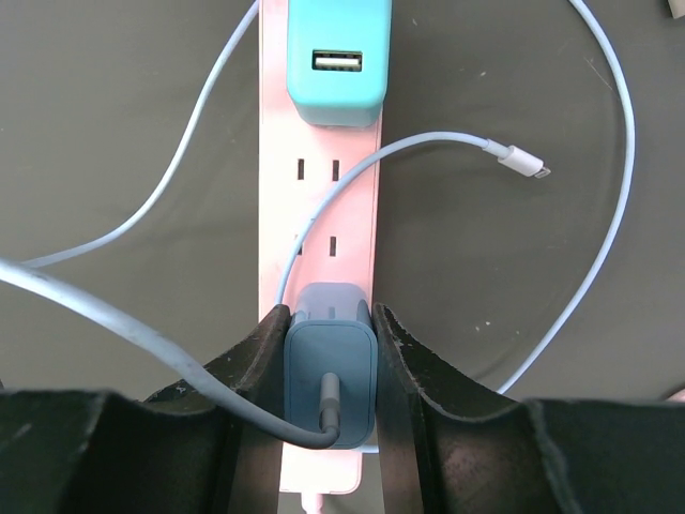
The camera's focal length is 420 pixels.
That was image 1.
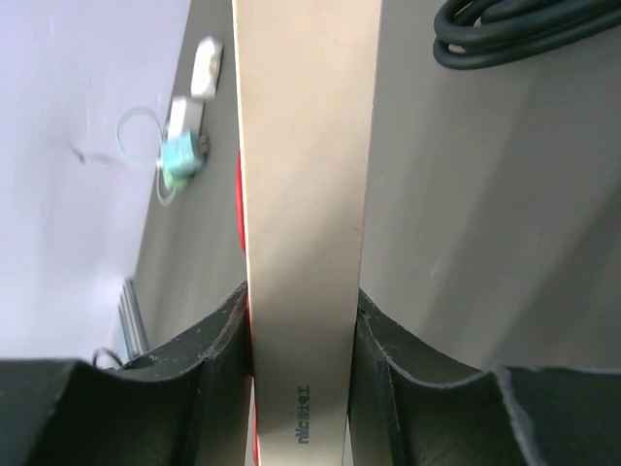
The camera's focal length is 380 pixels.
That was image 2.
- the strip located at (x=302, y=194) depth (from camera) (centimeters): 8.4
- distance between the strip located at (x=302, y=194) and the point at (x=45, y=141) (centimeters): 72.7
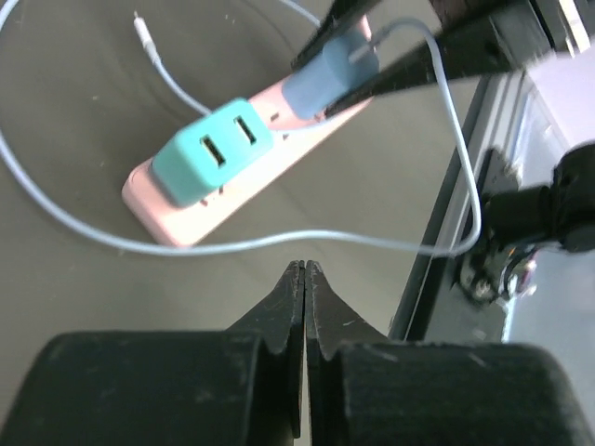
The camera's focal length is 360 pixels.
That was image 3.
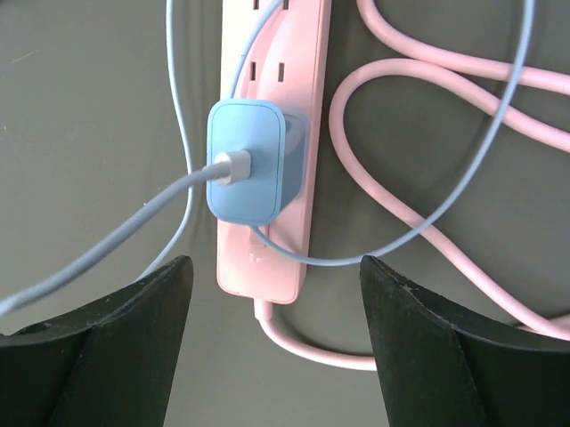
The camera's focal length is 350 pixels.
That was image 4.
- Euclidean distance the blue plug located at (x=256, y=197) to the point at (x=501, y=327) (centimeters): 7.9
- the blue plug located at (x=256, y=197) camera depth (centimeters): 12.0
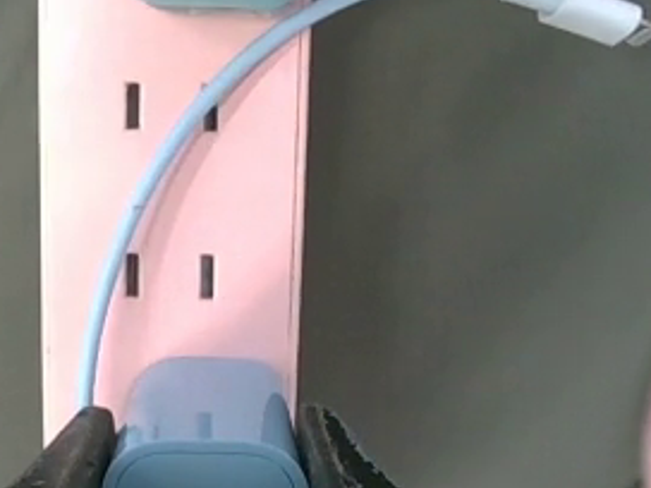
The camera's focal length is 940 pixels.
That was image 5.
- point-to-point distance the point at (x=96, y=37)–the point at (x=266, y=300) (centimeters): 5.2
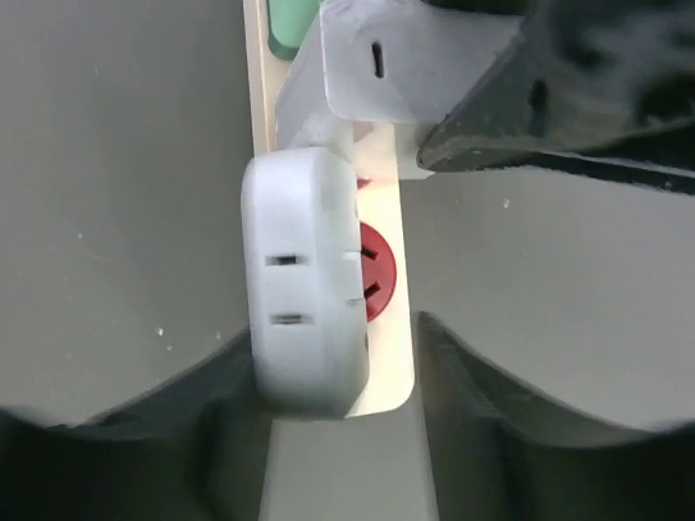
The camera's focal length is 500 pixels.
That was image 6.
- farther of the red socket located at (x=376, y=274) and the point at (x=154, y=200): point at (x=154, y=200)
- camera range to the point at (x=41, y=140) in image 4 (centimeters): 22.2
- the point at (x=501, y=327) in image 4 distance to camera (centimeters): 7.7
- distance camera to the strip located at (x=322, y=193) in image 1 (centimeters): 15.5
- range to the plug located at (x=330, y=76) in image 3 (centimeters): 19.4
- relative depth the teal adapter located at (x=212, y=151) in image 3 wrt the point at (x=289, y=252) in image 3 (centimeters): -9.9
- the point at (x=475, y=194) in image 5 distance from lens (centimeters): 18.6
